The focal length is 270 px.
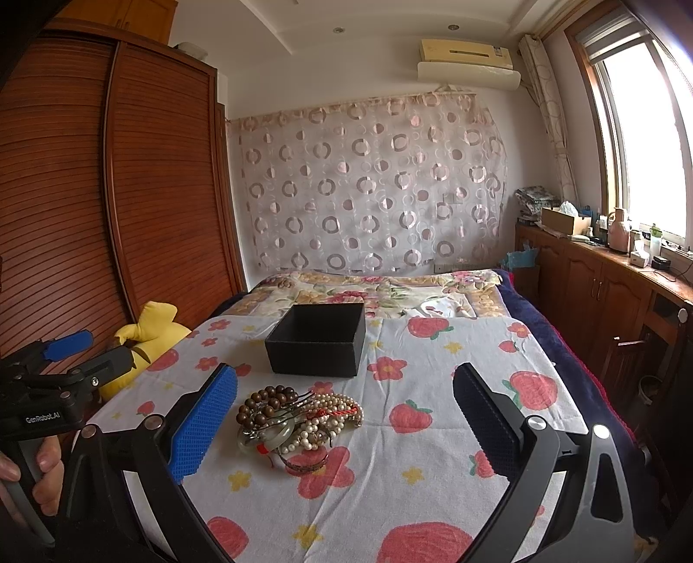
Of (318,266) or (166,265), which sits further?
(318,266)

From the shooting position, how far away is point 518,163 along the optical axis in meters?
1.698

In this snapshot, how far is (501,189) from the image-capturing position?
179.7 centimetres

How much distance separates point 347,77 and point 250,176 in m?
1.220

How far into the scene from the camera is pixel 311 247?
228.5 cm

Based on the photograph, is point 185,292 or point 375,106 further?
point 375,106

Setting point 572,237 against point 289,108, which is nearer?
point 572,237

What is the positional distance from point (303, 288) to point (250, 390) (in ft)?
3.582

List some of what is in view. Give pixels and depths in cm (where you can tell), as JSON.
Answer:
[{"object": "open black box", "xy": [318, 340]}, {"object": "bed", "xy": [433, 441], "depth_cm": 23.4}]

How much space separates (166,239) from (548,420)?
1274 mm

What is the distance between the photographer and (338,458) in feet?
0.757

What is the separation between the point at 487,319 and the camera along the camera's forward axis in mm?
450

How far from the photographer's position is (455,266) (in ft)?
6.908

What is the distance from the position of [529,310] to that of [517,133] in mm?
1682

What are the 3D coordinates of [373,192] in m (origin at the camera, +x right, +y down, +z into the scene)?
(0.222, -0.799, 2.032)

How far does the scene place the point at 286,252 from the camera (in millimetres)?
2335

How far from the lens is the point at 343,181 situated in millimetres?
2035

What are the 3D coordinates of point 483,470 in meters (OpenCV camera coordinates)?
(0.131, 0.169, 0.185)
